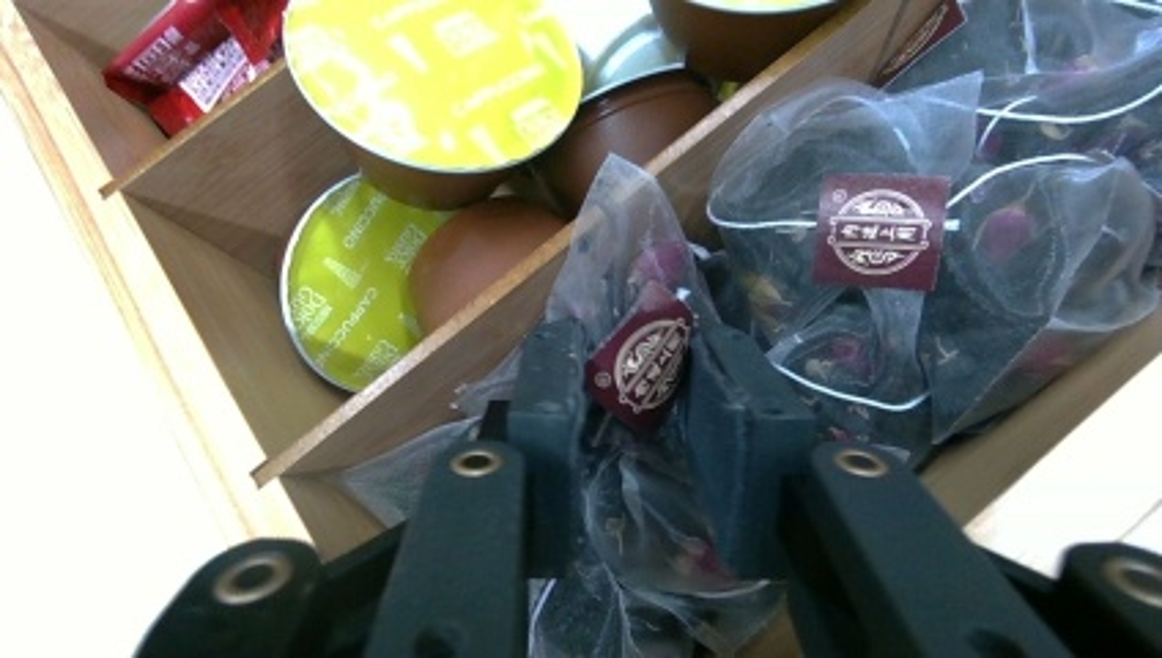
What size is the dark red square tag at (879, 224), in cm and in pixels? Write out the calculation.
Physical size ≈ 1.9 cm
Edge pixels: (875, 285), (884, 176)
Apparent size = √((884 − 875)² + (285 − 176)²) = 109 px
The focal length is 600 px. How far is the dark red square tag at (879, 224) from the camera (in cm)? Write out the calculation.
Distance = focal length × physical size ÷ apparent size = 600 × 1.9 ÷ 109 = 10.5 cm
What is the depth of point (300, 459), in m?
0.094
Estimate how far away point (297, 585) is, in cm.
5.4
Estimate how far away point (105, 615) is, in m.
0.167
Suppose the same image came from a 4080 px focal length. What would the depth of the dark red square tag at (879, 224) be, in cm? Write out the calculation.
Distance = focal length × physical size ÷ apparent size = 4080 × 1.9 ÷ 109 = 71.1 cm
